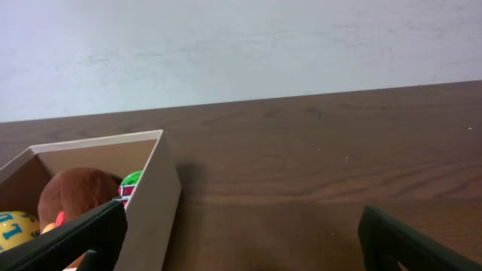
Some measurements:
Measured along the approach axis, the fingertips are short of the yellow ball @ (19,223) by 11 cm.
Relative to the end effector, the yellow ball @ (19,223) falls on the left.
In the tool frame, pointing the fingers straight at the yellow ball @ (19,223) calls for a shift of 21 cm left and 11 cm down.
